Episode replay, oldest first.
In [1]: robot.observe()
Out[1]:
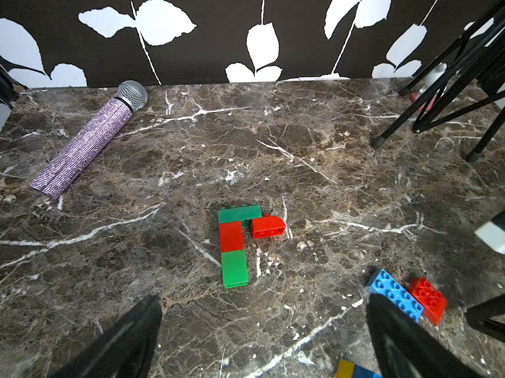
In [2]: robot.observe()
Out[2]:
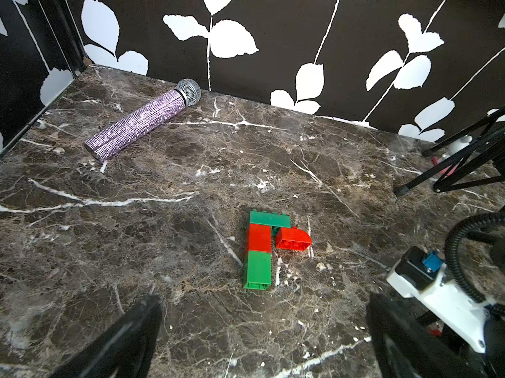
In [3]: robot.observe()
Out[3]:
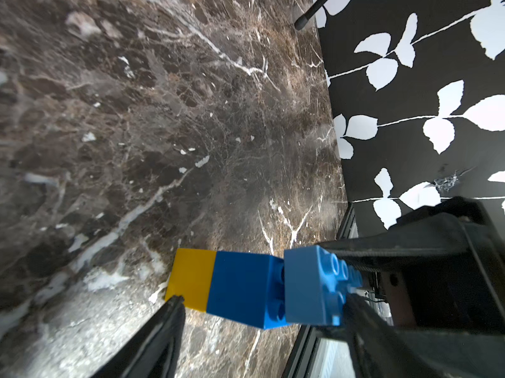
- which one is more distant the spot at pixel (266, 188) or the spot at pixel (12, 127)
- The spot at pixel (266, 188)
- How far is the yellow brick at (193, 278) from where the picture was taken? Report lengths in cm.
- 13.6cm
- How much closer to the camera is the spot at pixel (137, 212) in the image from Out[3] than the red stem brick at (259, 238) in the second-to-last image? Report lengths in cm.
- 16.6cm
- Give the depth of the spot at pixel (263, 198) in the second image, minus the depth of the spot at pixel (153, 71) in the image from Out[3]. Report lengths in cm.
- 22.8cm
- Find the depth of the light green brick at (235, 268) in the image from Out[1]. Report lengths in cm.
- 27.7cm
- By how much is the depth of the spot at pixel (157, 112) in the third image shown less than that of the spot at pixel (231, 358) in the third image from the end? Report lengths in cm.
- 10.9cm
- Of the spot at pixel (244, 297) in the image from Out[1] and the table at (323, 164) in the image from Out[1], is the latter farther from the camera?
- Yes
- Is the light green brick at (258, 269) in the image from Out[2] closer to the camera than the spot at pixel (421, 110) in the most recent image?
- Yes
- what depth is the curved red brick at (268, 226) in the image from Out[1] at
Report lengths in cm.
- 30.5cm
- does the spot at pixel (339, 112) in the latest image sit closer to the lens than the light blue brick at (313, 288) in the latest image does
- No
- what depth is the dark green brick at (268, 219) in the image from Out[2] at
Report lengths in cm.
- 32.1cm
